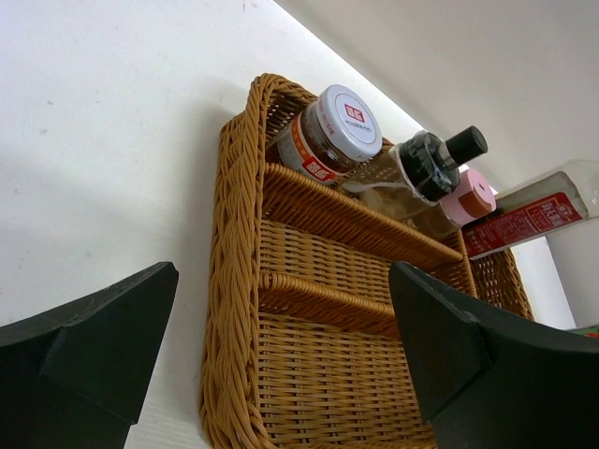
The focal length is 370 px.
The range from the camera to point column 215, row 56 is 36.6 cm.
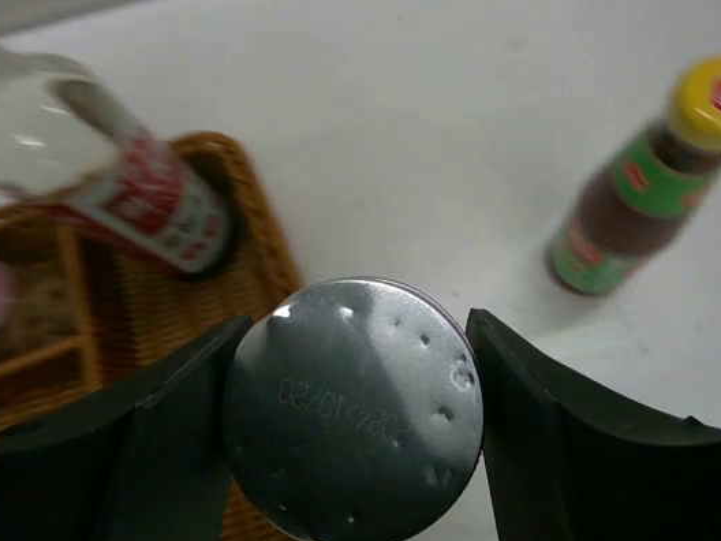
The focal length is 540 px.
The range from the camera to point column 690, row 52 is 39.6 cm.
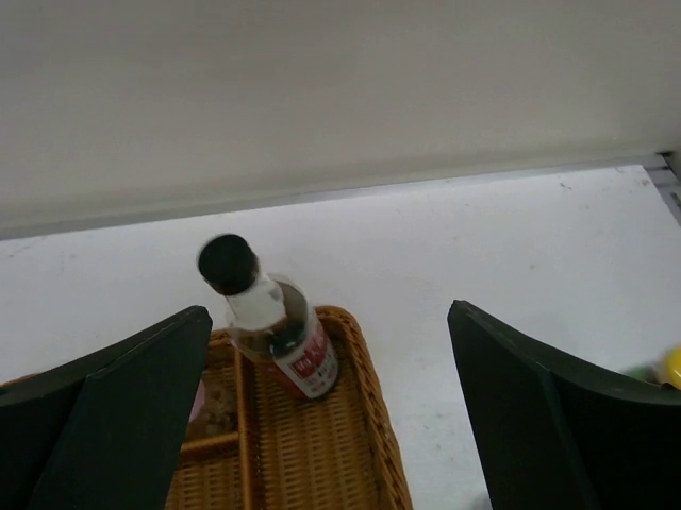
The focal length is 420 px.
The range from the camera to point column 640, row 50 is 44.8 cm.
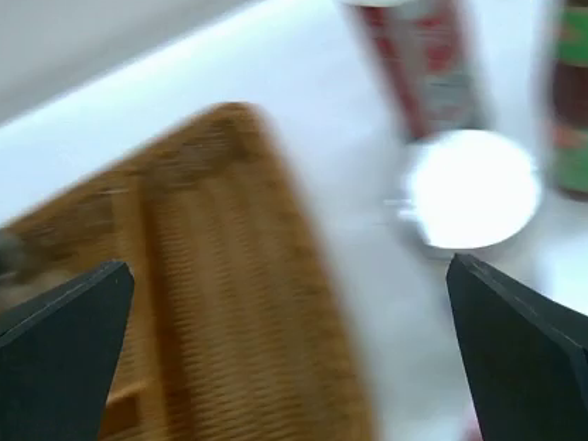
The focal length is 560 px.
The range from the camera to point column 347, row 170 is 43.1 cm.
